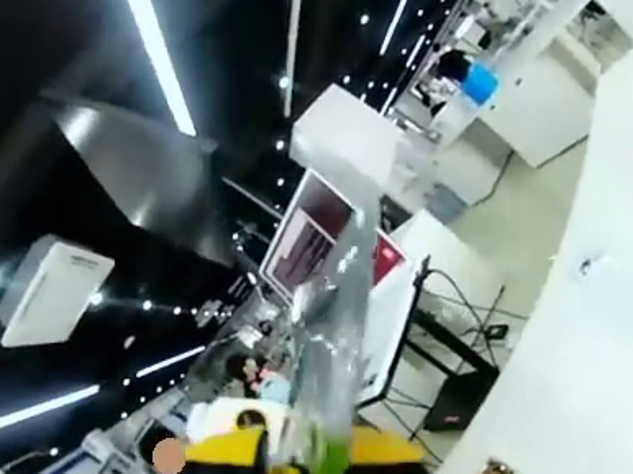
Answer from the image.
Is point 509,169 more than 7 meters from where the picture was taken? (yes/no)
no
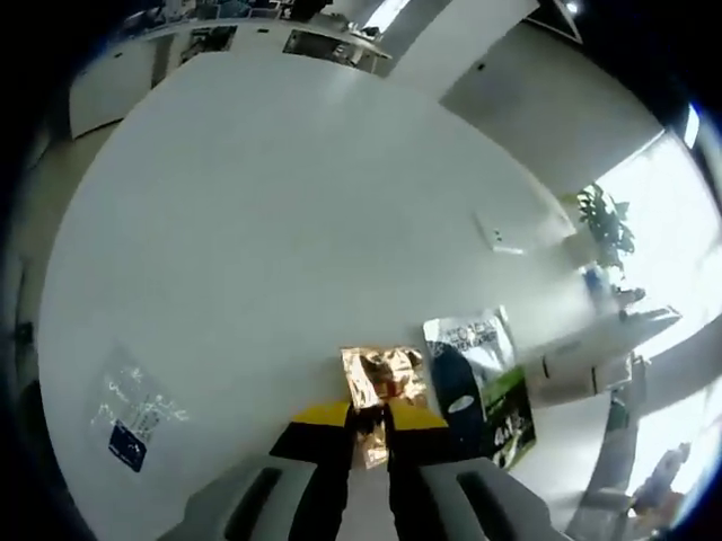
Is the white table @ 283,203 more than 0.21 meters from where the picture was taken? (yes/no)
no
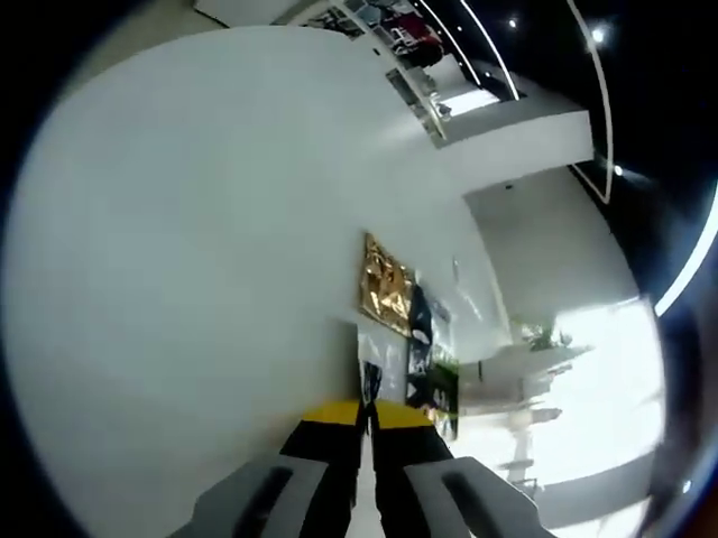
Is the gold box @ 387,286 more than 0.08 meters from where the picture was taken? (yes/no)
yes
